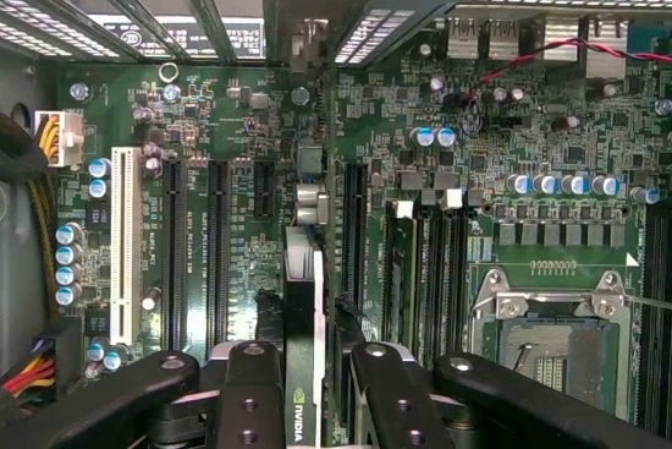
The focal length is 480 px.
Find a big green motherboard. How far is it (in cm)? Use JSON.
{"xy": [480, 215], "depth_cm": 22.3}
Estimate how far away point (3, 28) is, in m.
0.155
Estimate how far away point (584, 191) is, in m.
0.221
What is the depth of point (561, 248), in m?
0.224
